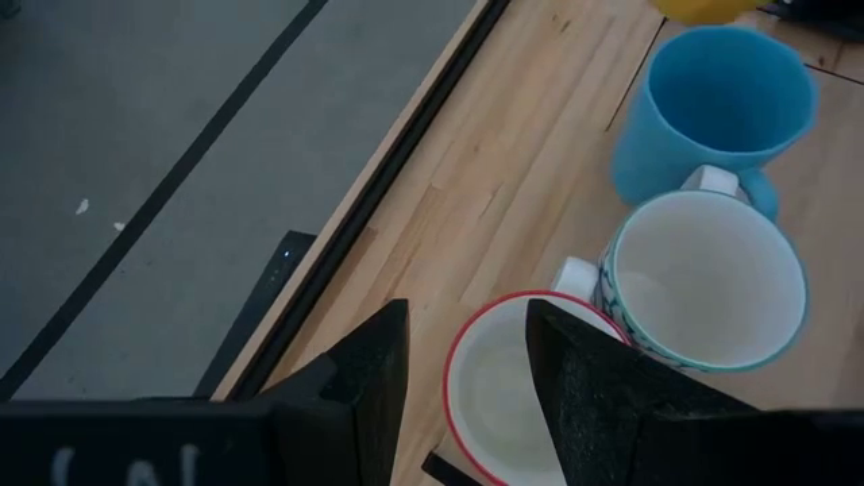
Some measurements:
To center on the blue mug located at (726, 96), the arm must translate right.
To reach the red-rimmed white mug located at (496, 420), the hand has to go right.
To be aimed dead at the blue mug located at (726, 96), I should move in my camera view up.
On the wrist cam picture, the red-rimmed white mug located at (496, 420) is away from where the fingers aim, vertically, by 7.9 cm down.
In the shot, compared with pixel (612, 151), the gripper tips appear lower.
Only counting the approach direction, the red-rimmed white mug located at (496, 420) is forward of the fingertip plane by 5.5 cm.
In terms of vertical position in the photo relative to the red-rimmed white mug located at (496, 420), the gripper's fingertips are further up.
